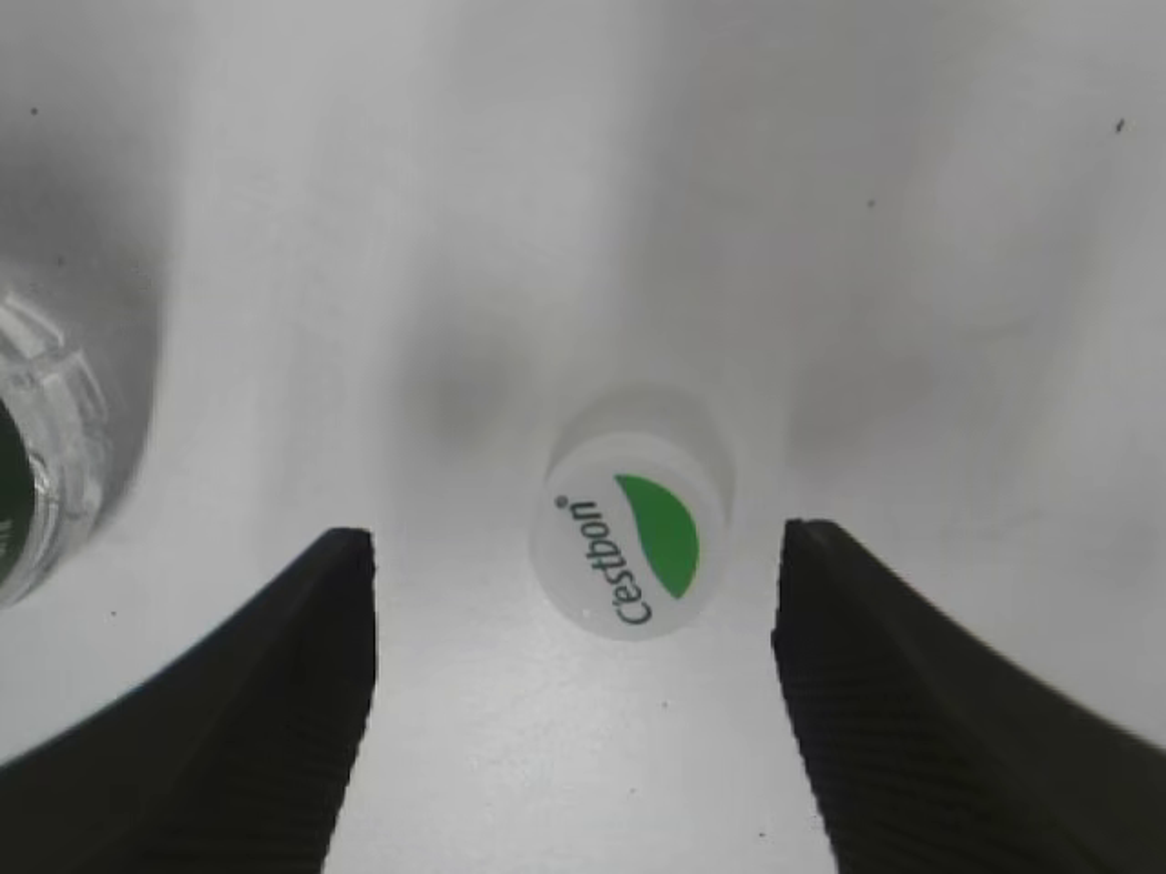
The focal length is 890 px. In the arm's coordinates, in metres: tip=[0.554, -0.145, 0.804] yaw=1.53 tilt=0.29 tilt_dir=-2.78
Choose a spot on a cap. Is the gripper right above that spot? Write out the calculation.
Cap: at (633, 528)
Going straight down, the gripper lands at: (594, 531)
Error right in the picture: about 0.006 m
Error up in the picture: about 0.000 m
Picture right, in the arm's axes = (cos(yaw), sin(yaw)) = (cos(1.53), sin(1.53)) = (0.041, 0.999)
Picture up, in the arm's axes = (-sin(yaw), cos(yaw)) = (-0.999, 0.041)
Move = error right * picture right + error up * picture up = 0.006 * (0.041, 0.999) + 0.000 * (-0.999, 0.041) = (0.000, 0.006) m
New position = tip + move = (0.554, -0.145) + (0.000, 0.006) = (0.554, -0.139) m
Distance to move = sqrt(0.000^2 + 0.006^2) = 0.006 m
Lined up (within 0.02 m)? 0.006 < 0.02, so yes
